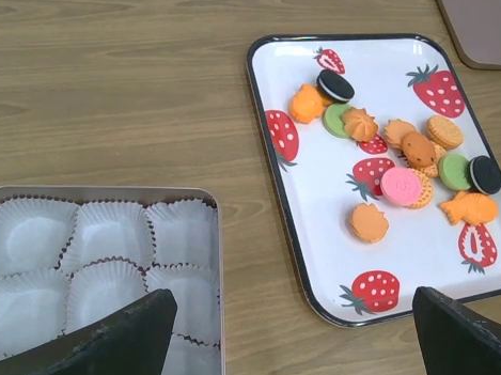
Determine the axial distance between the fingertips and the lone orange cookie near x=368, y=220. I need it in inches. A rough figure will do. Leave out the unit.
8
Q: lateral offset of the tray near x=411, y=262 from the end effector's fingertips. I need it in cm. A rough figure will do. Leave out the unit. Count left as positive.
-12
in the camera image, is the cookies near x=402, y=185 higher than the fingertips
yes
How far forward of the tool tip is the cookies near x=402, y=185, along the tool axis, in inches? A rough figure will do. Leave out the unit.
10
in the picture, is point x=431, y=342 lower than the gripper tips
yes
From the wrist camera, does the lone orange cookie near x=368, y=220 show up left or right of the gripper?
right
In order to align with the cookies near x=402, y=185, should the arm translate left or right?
right
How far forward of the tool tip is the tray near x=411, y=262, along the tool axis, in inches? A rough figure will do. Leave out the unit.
7
